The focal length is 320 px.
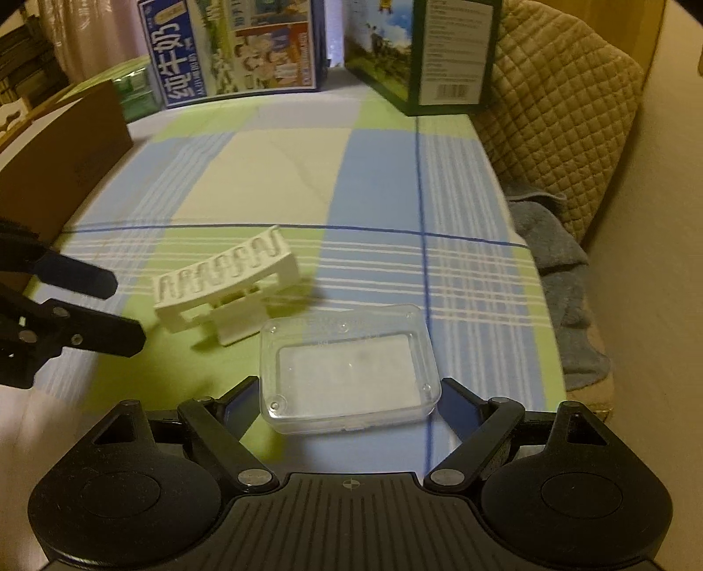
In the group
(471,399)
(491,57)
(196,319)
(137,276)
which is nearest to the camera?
(471,399)

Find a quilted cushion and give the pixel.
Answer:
(558, 119)

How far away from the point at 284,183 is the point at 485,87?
0.980 feet

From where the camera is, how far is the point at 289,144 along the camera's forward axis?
0.317 m

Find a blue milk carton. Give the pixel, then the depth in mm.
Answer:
(237, 48), 344 mm

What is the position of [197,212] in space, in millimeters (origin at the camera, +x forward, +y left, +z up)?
(260, 135, 78)

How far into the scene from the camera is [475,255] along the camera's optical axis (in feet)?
0.743

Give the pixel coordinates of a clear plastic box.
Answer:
(349, 371)

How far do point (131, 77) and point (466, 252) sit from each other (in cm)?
56.3

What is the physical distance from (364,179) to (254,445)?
23.0 cm

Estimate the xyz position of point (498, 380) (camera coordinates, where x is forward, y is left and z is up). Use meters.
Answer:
(0.173, -0.087, -0.047)

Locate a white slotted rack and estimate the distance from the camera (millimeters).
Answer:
(226, 281), 162 millimeters

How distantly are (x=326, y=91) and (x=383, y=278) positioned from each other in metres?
0.354

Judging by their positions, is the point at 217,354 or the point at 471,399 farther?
the point at 217,354

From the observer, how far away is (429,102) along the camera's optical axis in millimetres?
339

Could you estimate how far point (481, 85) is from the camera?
0.331m

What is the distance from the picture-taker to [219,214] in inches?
10.09

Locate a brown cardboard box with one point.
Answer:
(57, 149)

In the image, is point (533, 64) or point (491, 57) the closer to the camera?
point (491, 57)

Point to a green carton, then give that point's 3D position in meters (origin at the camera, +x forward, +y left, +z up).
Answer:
(435, 53), at (0.284, -0.098, 0.281)

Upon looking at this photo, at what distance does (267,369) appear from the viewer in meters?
0.151

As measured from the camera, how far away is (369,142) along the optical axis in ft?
1.033

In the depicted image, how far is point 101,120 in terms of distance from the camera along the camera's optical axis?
10.92 inches
